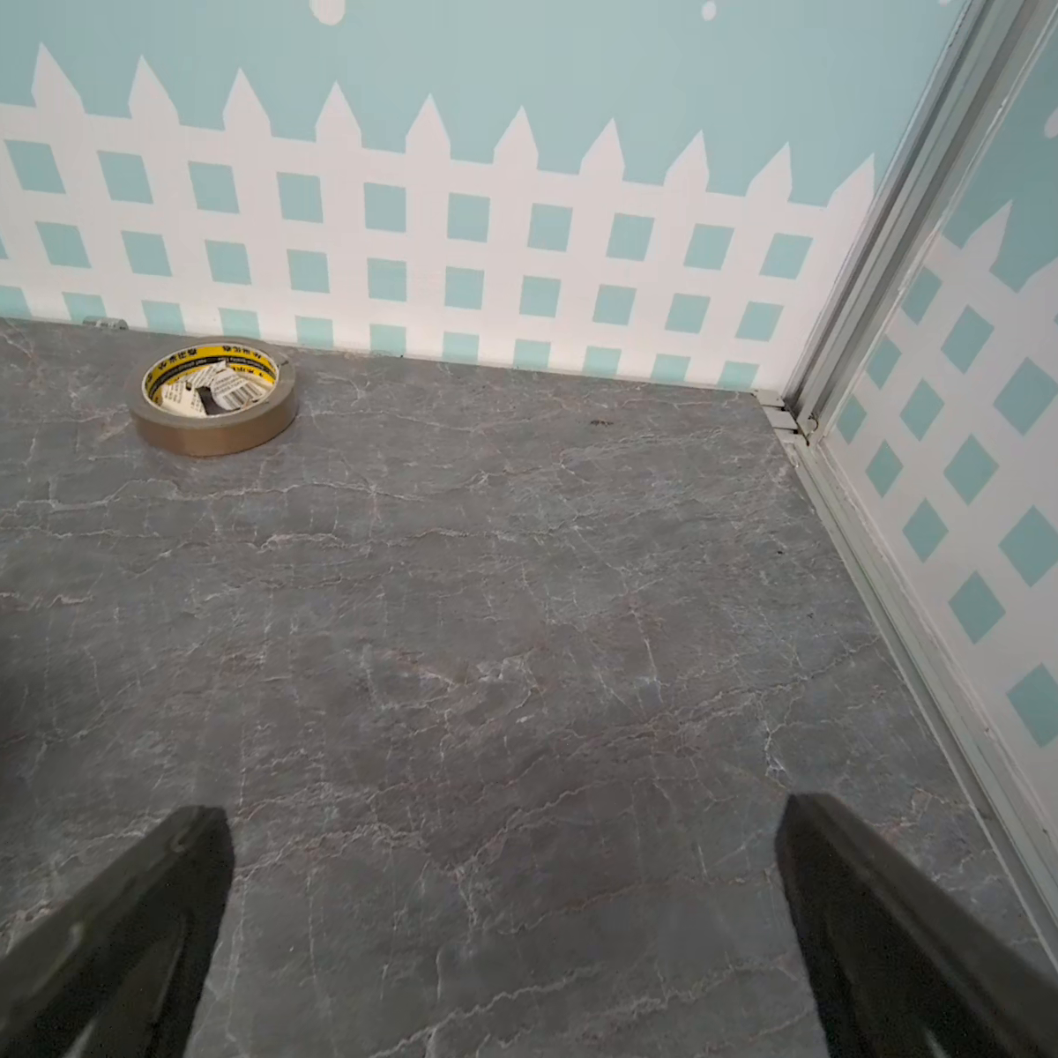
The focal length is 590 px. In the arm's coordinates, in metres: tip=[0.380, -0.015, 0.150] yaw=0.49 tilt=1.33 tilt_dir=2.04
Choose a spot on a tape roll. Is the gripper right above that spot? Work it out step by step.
Tape roll: at (243, 368)
Where the gripper would land: (461, 1047)
Gap right in the image ≈ -0.174 m
Gap up in the image ≈ 0.328 m
Image right, in the arm's axes = (cos(yaw), sin(yaw)) = (cos(0.49), sin(0.49)) = (0.882, 0.471)
Image up, in the arm's axes = (-sin(yaw), cos(yaw)) = (-0.471, 0.882)
Move = gap right × image right + gap up × image up = -0.174 × (0.882, 0.471) + 0.328 × (-0.471, 0.882) = (-0.308, 0.207) m
New position = tip + move = (0.380, -0.015) + (-0.308, 0.207) = (0.072, 0.192) m
Distance to move = √((-0.308)² + 0.207²) = 0.371 m
Lined up (within 0.02 m)? 0.371 ≥ 0.02, so no
